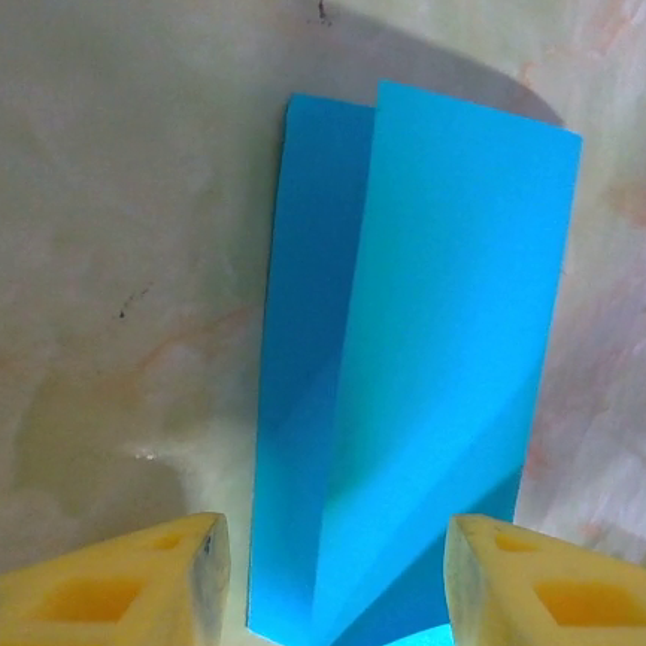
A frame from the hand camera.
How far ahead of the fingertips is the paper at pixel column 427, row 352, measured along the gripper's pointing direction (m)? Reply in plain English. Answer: Depth-wise, along the approach, the paper at pixel column 427, row 352 lies in front of the fingers by 0.022 m.
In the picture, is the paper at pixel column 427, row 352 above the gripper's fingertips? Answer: Yes.
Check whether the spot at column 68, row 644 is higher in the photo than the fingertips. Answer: No.
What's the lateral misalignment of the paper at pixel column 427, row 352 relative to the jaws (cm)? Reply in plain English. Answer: The arm's lateral step to align the jaws with the paper at pixel column 427, row 352 is 1.6 cm right.
